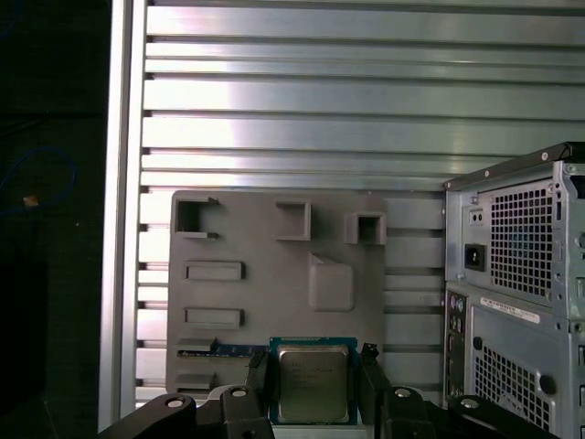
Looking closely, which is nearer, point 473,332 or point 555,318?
point 555,318

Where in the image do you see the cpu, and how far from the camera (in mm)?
[313,383], 153 mm

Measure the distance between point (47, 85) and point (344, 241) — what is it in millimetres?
1345

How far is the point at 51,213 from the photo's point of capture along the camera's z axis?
4.019 feet

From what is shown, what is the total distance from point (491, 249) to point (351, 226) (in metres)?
0.12

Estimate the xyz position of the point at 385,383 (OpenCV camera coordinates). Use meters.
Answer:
(0.032, 0.055, 0.123)

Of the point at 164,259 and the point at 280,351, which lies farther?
the point at 164,259

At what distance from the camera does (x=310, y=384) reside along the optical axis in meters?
0.15

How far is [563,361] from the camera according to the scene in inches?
8.09

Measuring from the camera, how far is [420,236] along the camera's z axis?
14.86 inches

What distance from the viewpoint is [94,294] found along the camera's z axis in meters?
1.21

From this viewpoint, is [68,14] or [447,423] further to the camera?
[68,14]

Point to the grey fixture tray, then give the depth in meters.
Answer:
(265,274), 0.368 meters

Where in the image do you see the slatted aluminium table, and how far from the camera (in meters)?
[274,110], 0.381 meters

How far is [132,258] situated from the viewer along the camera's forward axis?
1.229ft

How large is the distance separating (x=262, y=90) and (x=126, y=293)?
0.837ft

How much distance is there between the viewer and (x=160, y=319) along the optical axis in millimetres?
373

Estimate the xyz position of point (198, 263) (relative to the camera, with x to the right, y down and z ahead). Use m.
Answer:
(-0.091, 0.039, 0.359)

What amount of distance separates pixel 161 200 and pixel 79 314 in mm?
1065

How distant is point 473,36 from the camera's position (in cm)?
38.1
